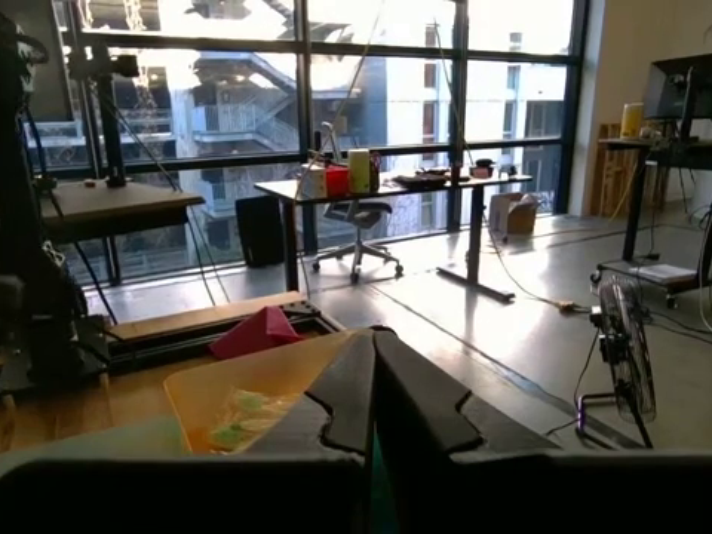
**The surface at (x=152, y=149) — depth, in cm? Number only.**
322.1

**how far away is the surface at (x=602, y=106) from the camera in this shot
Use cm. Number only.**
465.2

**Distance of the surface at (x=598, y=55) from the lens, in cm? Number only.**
451.2

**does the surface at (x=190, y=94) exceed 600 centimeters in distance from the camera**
No.

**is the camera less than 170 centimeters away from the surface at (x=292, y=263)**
No.

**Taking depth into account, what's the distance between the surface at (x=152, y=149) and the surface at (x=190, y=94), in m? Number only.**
0.460

